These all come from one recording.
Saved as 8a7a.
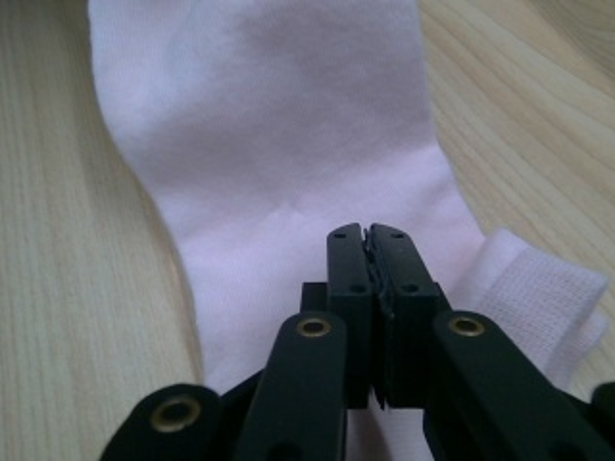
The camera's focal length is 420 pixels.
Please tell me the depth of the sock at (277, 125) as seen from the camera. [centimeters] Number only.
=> 11.8
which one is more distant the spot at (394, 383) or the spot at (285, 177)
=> spot at (285, 177)
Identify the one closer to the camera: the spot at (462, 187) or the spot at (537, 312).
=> spot at (537, 312)
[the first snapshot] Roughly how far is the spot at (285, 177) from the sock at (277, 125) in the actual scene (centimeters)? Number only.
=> 1.5
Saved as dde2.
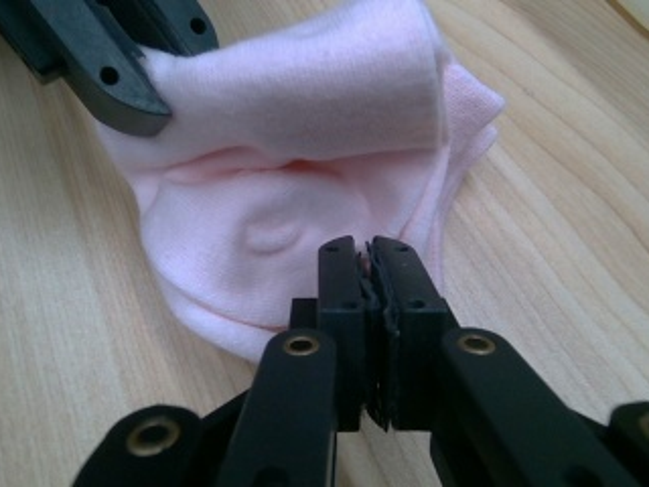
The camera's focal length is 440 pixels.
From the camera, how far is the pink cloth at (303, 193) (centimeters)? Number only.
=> 9.4
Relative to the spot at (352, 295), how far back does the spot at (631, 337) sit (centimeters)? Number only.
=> 4.7
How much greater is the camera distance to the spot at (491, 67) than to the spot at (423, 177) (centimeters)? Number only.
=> 6.3
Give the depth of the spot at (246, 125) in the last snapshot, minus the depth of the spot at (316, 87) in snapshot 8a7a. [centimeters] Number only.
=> -3.5
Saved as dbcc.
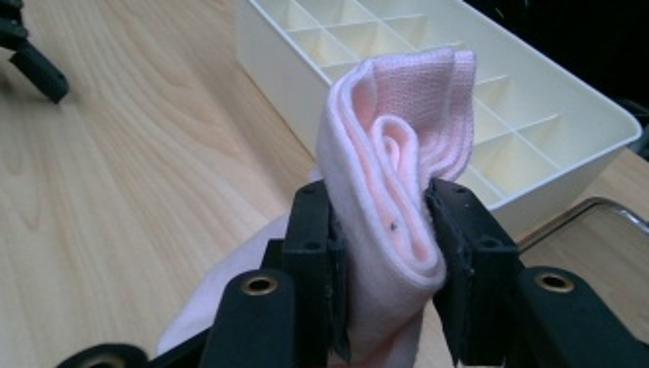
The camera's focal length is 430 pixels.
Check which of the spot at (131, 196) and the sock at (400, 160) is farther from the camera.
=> spot at (131, 196)
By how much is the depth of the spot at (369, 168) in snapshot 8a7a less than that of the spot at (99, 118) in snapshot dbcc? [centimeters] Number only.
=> 20.4
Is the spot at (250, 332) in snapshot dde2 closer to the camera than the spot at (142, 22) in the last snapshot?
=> Yes
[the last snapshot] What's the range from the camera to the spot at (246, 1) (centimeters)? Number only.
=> 32.6
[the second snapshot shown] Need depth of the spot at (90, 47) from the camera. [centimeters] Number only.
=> 7.7
